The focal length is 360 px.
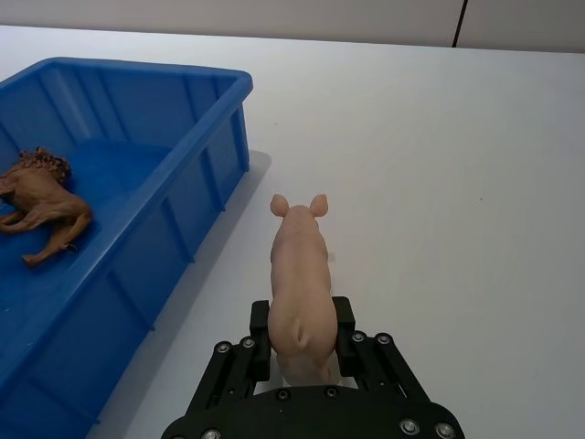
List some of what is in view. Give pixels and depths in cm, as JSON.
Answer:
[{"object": "pink pig", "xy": [298, 265], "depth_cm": 16.1}]

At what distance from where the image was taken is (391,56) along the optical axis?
430 millimetres

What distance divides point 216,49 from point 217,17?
67mm

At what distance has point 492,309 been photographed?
194 millimetres

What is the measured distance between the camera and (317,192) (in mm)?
266

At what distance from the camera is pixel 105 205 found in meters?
0.260

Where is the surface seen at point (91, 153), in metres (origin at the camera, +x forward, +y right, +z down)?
(0.305, -0.170, -0.057)

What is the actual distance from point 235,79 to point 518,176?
0.727 feet

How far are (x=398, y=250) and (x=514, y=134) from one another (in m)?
0.178

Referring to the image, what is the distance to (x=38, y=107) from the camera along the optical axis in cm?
27.3

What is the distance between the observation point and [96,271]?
13.6 cm

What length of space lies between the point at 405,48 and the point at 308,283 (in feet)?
1.311

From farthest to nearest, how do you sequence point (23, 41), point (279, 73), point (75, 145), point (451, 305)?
point (23, 41), point (279, 73), point (75, 145), point (451, 305)

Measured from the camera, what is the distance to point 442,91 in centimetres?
36.7

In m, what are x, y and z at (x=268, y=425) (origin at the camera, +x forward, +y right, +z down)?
(0.098, -0.006, 0.056)

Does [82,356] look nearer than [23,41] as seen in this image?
Yes

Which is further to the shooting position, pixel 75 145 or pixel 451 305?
pixel 75 145

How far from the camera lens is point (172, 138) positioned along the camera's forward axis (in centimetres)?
29.7
